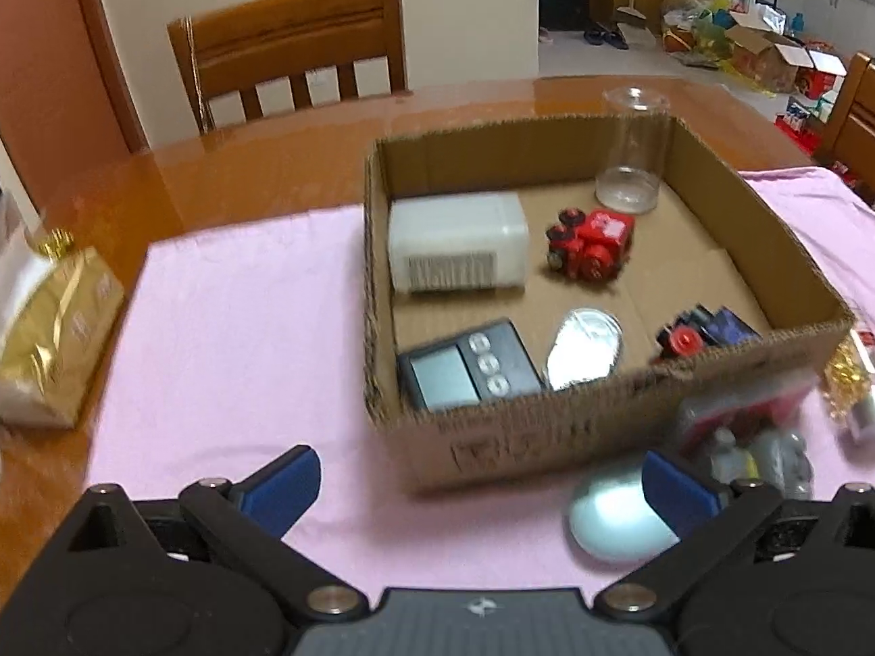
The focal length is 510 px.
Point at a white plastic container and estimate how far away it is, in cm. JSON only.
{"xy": [447, 242], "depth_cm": 28.6}
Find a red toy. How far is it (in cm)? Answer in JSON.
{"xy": [590, 248], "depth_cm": 30.7}
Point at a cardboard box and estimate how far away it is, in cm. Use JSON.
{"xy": [714, 248], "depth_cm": 34.4}
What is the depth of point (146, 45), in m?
1.461
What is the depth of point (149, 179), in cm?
47.8
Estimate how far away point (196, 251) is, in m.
0.378
